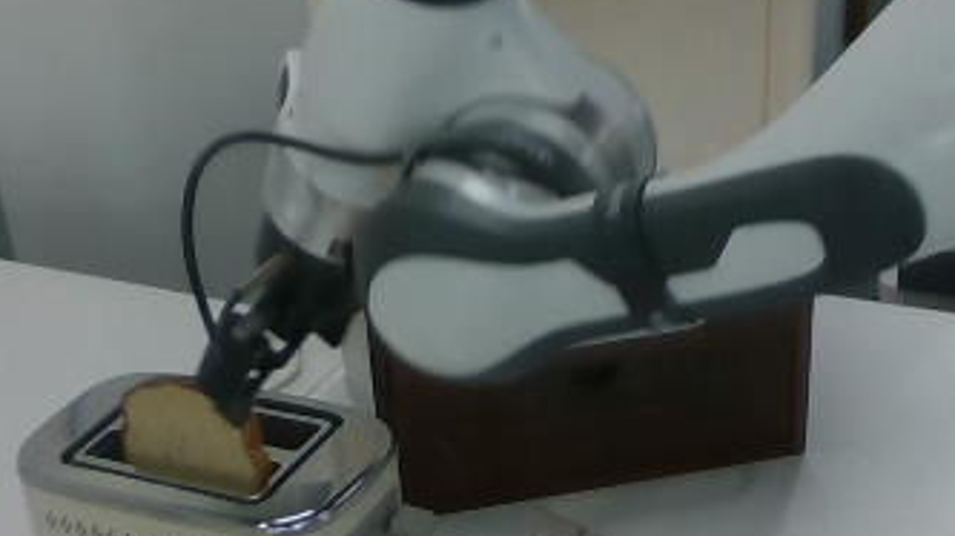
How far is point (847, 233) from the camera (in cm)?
67.5
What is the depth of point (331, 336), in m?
1.09
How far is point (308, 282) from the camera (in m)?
0.94
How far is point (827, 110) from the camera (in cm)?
67.6
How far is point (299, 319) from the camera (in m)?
0.99
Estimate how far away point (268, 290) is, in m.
0.96
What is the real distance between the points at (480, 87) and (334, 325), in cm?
30.0
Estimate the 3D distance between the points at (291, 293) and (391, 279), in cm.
19.4
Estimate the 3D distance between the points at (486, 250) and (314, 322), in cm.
25.8
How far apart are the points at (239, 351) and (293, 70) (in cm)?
15.3
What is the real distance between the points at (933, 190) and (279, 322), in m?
0.41
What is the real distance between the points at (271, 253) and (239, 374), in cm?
7.1
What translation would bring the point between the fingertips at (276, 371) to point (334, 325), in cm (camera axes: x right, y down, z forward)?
3.5, -2.9, 1.0
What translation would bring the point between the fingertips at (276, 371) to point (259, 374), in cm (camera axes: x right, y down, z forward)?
-0.4, 0.6, -7.4
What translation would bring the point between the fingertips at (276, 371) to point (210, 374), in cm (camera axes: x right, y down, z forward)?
-3.1, 0.6, -8.0
